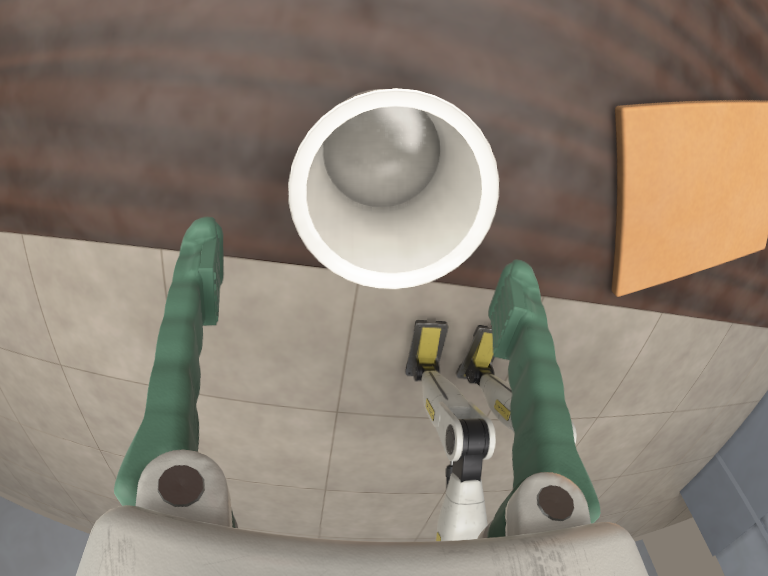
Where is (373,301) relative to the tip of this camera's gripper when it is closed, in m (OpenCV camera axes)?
(-0.022, 0.049, 1.004)

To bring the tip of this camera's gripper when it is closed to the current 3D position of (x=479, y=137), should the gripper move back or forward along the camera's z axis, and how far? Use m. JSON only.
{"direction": "back", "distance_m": 0.029}

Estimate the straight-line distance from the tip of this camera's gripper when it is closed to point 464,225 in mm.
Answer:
50

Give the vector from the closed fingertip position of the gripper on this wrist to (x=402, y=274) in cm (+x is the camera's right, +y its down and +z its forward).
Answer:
(1.8, 0.3, 0.3)

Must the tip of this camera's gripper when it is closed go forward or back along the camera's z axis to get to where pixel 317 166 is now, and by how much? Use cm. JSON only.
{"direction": "forward", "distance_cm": 2.6}

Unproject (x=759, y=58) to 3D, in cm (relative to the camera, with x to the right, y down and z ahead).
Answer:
(33.5, -20.5, 19.4)

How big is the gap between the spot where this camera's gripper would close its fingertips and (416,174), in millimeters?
99

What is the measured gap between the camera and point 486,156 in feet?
0.499

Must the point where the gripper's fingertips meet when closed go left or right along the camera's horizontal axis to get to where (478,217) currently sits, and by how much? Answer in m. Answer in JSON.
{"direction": "right", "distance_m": 0.051}

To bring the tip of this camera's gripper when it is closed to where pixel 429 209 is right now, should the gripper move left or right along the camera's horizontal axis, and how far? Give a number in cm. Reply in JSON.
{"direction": "right", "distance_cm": 3.6}

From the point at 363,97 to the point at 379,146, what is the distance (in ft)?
0.327

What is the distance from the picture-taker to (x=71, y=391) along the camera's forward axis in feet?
4.356

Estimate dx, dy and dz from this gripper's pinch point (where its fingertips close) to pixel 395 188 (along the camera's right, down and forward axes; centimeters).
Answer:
(1.7, -5.5, 7.4)

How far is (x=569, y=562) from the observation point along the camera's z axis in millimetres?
50

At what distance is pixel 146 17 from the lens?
17.7 cm

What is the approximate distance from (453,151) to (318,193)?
75 millimetres

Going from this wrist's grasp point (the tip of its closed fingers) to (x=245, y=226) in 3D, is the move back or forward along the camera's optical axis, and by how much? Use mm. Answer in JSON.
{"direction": "forward", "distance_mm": 83}

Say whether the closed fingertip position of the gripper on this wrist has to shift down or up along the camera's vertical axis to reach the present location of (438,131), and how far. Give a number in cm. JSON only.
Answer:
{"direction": "up", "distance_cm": 8.6}

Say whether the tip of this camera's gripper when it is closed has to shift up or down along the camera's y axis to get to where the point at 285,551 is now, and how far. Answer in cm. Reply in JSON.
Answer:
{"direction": "down", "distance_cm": 4.7}

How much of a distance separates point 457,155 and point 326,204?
7.3 centimetres
